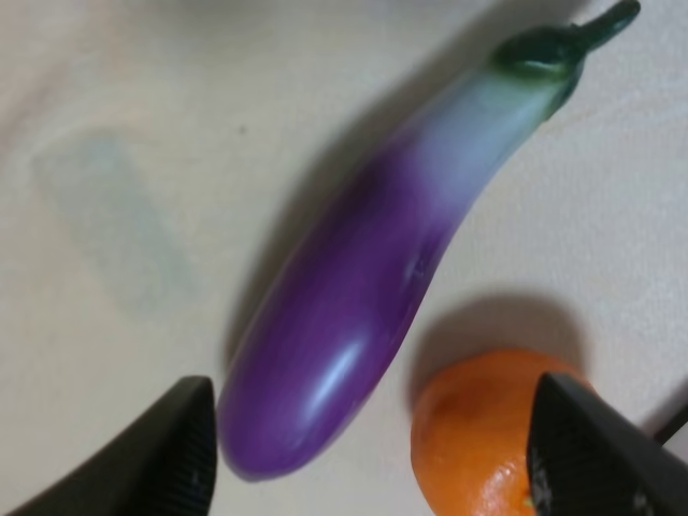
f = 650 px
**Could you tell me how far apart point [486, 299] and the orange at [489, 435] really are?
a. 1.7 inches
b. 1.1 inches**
a. 1.7 inches

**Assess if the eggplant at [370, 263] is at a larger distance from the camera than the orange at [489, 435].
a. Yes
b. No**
b. No

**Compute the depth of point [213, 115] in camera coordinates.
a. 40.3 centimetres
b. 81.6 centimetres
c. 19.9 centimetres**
c. 19.9 centimetres

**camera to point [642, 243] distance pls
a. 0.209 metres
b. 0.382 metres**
a. 0.209 metres

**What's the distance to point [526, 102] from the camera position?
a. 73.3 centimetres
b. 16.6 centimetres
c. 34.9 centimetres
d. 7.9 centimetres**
b. 16.6 centimetres

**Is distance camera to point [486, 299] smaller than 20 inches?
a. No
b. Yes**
b. Yes

